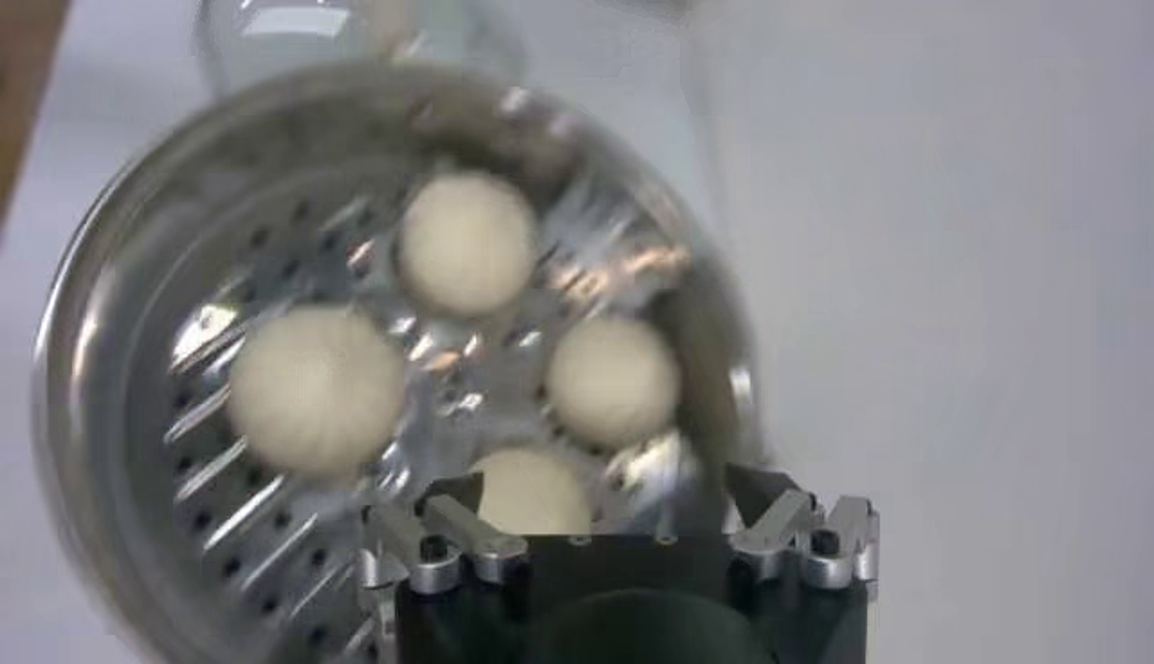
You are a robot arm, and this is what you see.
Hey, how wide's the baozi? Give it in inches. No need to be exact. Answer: 3 in.
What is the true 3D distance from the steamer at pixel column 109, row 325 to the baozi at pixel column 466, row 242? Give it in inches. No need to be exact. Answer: 6 in.
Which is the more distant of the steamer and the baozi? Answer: The baozi.
